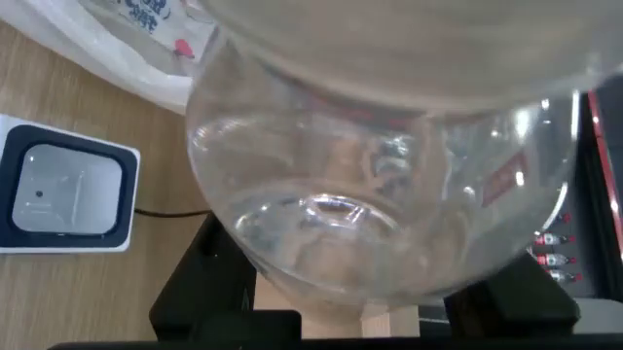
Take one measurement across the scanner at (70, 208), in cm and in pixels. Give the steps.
Physical size ≈ 11.1 cm
Endpoints: (70, 132), (70, 252)
Size in the image = 252 − 132 = 120 px
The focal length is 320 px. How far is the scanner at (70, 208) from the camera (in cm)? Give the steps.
Depth = focal length × physical size / size in the image = 320 × 11.1 / 120 = 29.6 cm
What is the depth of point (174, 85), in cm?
37.4
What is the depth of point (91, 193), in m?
0.305
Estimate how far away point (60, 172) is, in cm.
28.4
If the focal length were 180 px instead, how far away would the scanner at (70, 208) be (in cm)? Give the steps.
Depth = focal length × physical size / size in the image = 180 × 11.1 / 120 = 16.6 cm
